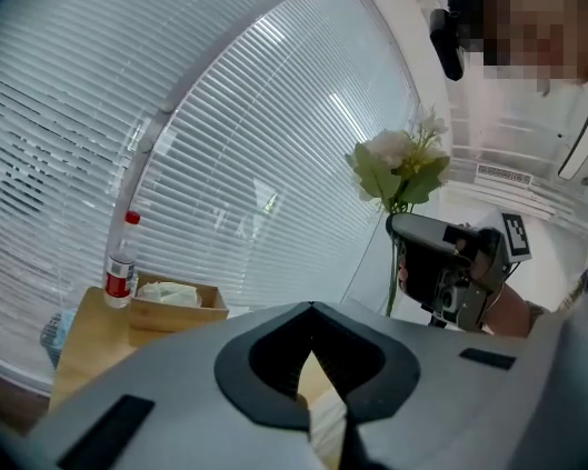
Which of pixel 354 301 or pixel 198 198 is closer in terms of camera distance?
pixel 198 198

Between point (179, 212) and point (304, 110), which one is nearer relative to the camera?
point (179, 212)

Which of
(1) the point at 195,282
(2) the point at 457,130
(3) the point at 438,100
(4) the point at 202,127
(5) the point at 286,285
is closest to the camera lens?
(4) the point at 202,127

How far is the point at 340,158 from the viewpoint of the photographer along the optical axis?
61.8 cm

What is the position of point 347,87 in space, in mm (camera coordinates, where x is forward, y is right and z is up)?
(511, 204, 598)

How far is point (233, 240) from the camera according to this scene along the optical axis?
496mm

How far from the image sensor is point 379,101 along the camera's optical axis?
63.1 cm

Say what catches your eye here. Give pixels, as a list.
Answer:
- flowers (400, 168)

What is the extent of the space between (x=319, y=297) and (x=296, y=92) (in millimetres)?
885

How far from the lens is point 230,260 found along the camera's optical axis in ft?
1.671

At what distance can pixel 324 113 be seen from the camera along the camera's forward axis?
508mm

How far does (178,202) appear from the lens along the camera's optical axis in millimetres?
376

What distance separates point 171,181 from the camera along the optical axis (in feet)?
1.148

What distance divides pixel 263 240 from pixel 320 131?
0.431 m

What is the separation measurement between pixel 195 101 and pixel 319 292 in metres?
0.883

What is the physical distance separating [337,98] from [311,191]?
1.266ft

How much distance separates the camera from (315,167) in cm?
56.8

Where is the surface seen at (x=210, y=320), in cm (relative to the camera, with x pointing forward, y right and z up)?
(38.2, -21.0, -21.4)
